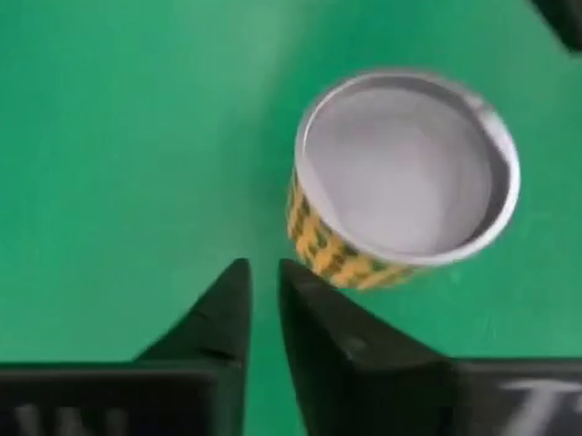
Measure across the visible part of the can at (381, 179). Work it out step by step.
True size ≈ 6.5 cm
Opposite edges: (292, 179), (519, 179)
Size in the image = 519 - 292 = 227 px
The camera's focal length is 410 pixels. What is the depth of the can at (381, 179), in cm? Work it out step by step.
Depth = focal length × true size / size in the image = 410 × 6.5 / 227 = 11.7 cm
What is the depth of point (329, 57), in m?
0.199
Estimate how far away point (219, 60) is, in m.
0.201
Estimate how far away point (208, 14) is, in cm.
21.0
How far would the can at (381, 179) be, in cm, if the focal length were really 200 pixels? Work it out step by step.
Depth = focal length × true size / size in the image = 200 × 6.5 / 227 = 5.7 cm
